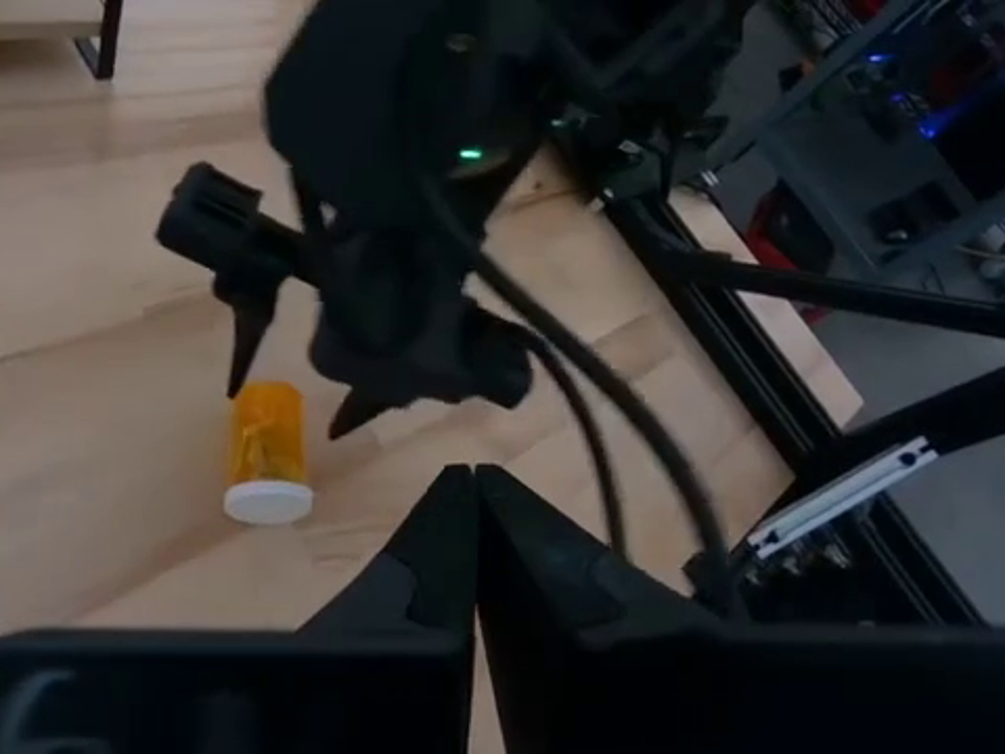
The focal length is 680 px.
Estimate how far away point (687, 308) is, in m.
0.643
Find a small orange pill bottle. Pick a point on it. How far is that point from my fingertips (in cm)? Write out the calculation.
Where the fingertips would meet: pixel (478, 502), depth ≈ 11.0 cm
Small orange pill bottle: pixel (269, 499), depth ≈ 34.4 cm
Forward = object depth − fingertip depth = 34.4 − 11.0 = 23.4 cm
Right of the fingertips ≈ -8.4 cm
Down from the fingertips ≈ 4.0 cm
Distance = √(forward² + right² + down²) = √(23.4² + (-8.4)² + 4.0²) = 25.2 cm
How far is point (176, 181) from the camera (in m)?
0.449
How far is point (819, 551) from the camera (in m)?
0.574
